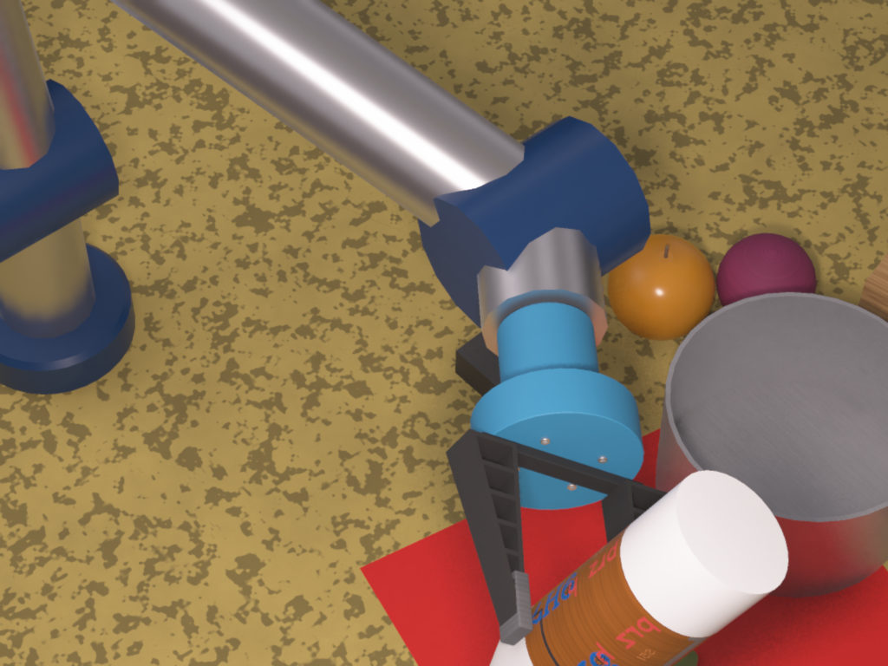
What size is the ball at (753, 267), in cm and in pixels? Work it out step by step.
Physical size ~ 6.2 cm
Opposite edges: (717, 273), (810, 260)
Size in the image = sqrt((810 - 717)**2 + (273 - 260)**2) = 94 px
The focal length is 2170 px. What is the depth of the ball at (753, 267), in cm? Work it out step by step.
Distance = focal length * physical size / size in the image = 2170 * 6.2 / 94 = 143.1 cm
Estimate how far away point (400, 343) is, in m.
1.47
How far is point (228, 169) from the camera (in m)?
1.55
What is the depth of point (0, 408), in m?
1.43
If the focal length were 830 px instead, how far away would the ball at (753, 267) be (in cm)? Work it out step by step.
Distance = focal length * physical size / size in the image = 830 * 6.2 / 94 = 54.7 cm
